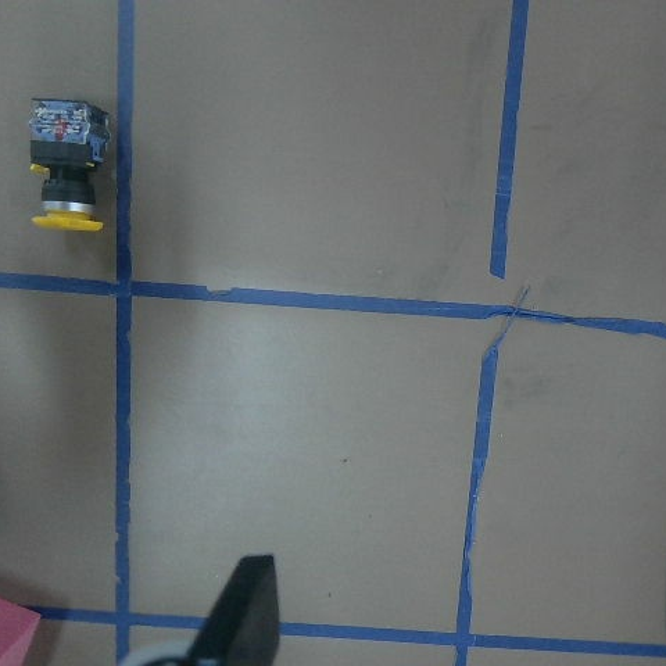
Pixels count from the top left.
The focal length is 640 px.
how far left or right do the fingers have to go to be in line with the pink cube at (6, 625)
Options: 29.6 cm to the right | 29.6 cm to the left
29.6 cm to the left
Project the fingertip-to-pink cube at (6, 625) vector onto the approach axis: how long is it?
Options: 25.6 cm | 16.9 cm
25.6 cm
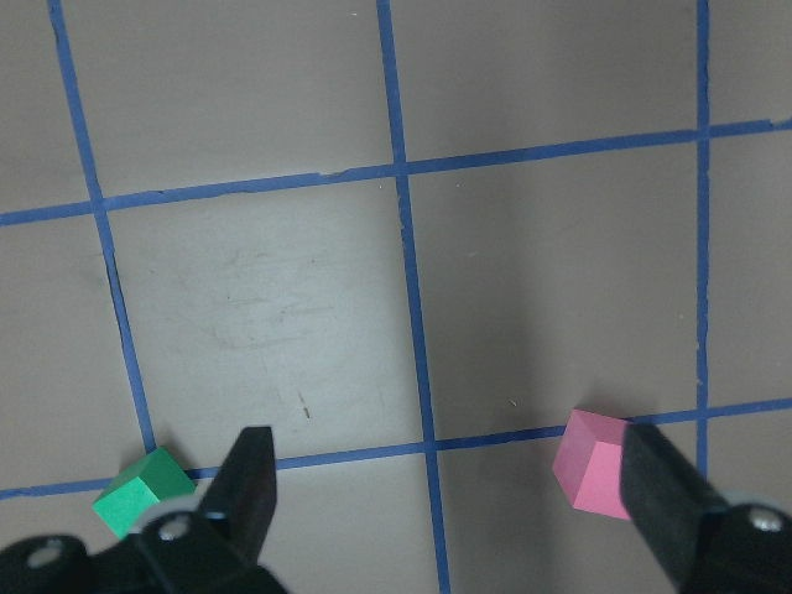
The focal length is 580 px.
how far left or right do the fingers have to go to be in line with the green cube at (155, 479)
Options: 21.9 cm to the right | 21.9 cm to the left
21.9 cm to the left
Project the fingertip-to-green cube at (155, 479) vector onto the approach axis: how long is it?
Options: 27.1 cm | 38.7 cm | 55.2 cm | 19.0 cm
27.1 cm
